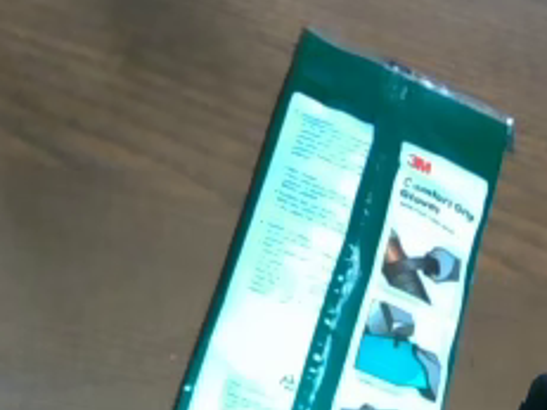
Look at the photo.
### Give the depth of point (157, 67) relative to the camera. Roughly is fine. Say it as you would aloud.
four hundred twenty-one millimetres

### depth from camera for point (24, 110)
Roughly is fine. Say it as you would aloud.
three hundred eighty-eight millimetres

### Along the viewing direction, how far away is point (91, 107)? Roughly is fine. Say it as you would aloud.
four hundred two millimetres

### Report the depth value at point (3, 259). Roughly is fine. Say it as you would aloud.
three hundred seventy millimetres

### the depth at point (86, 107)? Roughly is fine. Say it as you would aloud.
four hundred one millimetres

